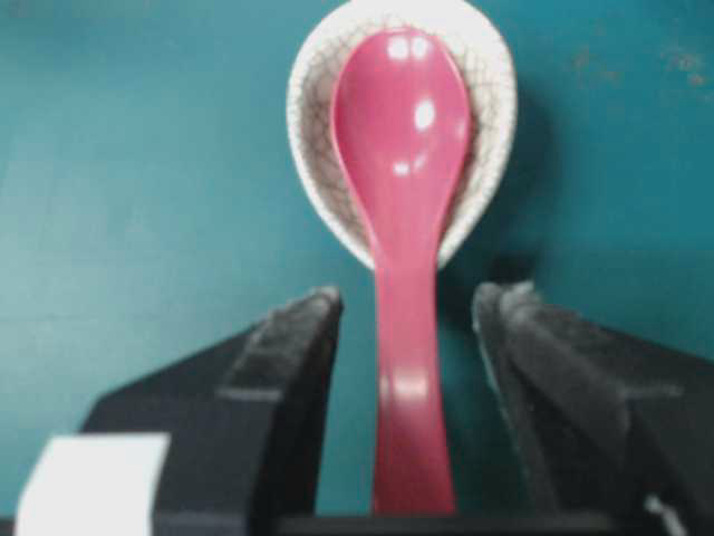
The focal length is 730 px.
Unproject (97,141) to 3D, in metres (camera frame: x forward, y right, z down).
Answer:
(0.244, -0.086, -0.046)

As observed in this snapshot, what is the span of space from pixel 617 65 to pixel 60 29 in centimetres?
19.6

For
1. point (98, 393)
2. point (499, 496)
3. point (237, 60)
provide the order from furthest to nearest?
point (237, 60) → point (98, 393) → point (499, 496)

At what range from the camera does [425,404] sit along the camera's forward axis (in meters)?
0.168

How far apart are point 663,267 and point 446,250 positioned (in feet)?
0.214

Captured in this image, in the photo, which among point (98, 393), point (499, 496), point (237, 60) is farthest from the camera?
point (237, 60)

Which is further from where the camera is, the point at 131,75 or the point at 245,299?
the point at 131,75

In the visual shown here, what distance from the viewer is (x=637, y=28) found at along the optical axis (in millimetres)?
234

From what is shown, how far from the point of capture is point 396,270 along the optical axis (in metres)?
0.180

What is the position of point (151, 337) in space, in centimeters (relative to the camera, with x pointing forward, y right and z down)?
(21.3, -5.9, 1.7)

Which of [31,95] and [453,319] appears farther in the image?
[31,95]

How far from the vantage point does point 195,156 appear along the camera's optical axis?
237 mm

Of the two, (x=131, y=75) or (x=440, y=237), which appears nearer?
(x=440, y=237)

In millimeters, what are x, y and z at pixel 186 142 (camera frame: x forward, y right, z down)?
(239, -55, -45)

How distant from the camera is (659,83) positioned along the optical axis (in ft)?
0.739

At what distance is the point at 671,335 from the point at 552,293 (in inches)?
1.29

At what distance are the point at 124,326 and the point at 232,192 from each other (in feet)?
0.174

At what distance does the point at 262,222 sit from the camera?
224mm

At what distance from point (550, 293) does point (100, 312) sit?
13.2cm

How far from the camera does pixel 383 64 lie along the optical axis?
215mm

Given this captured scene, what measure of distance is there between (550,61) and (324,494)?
15.1cm

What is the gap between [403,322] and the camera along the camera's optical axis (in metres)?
0.170

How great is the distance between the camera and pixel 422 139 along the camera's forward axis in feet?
0.675
